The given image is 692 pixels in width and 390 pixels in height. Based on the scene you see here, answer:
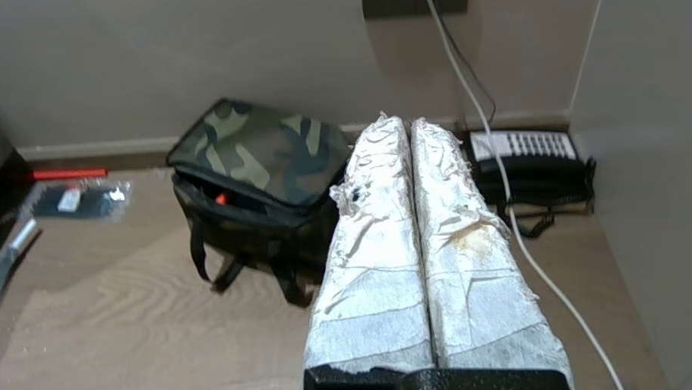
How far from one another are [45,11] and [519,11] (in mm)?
793

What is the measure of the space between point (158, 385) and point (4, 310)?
34.9 cm

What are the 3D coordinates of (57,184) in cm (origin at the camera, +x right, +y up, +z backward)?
(-62.1, 2.4, -107.9)

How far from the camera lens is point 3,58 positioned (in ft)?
2.910

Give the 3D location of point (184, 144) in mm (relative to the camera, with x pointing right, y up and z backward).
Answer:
(-283, 90, -871)

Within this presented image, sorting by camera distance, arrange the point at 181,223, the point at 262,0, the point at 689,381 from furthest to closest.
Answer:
the point at 181,223 → the point at 262,0 → the point at 689,381

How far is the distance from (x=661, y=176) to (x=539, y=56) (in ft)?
1.061

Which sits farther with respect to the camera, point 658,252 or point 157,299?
point 157,299

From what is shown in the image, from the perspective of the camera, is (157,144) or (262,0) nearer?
(262,0)

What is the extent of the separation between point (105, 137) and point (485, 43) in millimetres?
787

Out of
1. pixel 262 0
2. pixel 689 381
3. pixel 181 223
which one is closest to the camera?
pixel 689 381

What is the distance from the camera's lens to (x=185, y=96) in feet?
3.122

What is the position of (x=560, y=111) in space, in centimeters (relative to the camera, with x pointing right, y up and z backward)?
(43.6, 16.9, -97.1)

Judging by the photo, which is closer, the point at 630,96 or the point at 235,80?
the point at 630,96

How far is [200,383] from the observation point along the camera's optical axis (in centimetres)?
77.2

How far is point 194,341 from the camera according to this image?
0.818 m

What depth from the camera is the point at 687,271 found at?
619 mm

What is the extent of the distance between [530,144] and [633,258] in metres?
0.293

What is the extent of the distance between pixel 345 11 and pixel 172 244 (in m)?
0.538

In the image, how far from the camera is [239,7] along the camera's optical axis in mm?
803

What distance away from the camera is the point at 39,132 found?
102.7 centimetres

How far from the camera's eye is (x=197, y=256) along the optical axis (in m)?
0.812

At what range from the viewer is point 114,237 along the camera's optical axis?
0.977 metres
